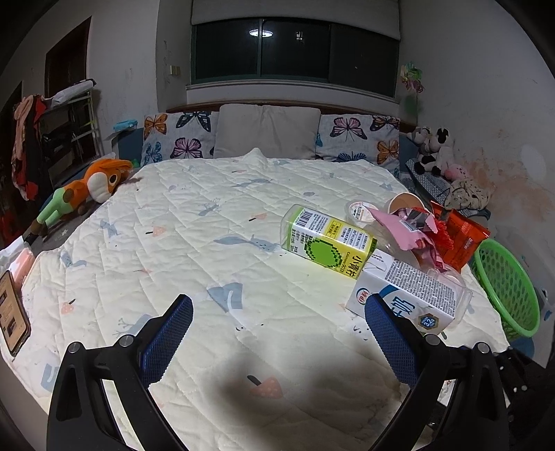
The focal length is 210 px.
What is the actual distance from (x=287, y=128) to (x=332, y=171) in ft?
2.22

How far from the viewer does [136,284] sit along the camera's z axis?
0.23 metres

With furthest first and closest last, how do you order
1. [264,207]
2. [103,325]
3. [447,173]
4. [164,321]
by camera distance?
[447,173], [264,207], [103,325], [164,321]

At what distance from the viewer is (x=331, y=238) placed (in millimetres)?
236

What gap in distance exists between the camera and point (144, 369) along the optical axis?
0.177 ft

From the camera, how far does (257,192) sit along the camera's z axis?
42.1 cm

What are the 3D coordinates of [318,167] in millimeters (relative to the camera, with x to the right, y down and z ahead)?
(113, -189, 556)

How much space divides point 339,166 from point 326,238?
0.42 meters

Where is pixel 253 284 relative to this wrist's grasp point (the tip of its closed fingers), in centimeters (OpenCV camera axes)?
(-2.8, 2.2, 11.6)

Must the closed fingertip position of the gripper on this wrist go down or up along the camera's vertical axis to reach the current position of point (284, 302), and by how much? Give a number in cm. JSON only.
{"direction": "down", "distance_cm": 3.8}

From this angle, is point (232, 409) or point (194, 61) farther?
point (194, 61)

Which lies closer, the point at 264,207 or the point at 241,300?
the point at 241,300

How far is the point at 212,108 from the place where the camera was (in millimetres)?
1163

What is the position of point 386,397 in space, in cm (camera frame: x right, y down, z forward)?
(10.2, 15.0, 13.7)

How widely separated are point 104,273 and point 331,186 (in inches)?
18.39

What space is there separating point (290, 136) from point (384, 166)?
59.2 cm

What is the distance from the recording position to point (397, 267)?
185mm

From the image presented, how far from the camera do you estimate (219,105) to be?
3.898ft

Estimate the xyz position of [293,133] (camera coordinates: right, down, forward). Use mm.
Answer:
(92, -565, 1075)

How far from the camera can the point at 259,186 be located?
443 mm

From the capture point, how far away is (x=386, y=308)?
8.9 cm

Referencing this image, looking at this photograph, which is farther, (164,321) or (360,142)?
(360,142)

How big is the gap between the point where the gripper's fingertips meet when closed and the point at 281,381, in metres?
0.10

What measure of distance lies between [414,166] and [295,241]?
52.45 inches

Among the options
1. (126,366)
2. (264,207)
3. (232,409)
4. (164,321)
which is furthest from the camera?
(264,207)

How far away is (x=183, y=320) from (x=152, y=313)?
0.15m

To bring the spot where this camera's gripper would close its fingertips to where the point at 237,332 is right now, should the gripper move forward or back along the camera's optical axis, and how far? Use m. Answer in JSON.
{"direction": "forward", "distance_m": 0.067}
